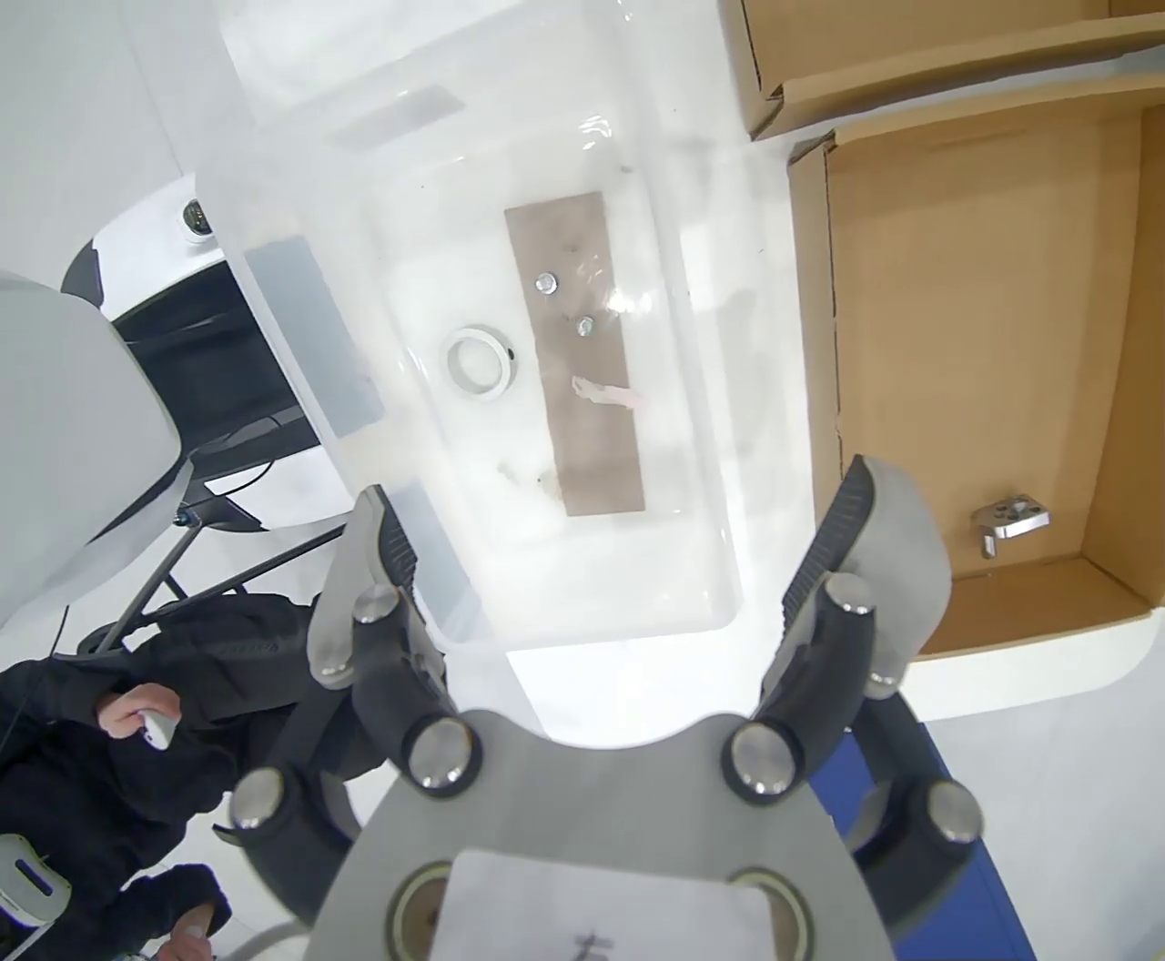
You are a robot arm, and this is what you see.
Prompt: What would you say the width of the flat brown cardboard strip located at x=584, y=410 is?
A. 0.6 cm
B. 2.8 cm
C. 5.9 cm
D. 1.3 cm
Response: C

Prompt: Please estimate the real-world length of the flat brown cardboard strip located at x=584, y=410, taking its longest visible dimension.
A. 21.4 cm
B. 34.5 cm
Response: A

Prompt: Find the distance between the flat brown cardboard strip located at x=584, y=410 and the camera.
A. 20.1 cm
B. 46.0 cm
C. 13.3 cm
D. 30.4 cm
Response: D

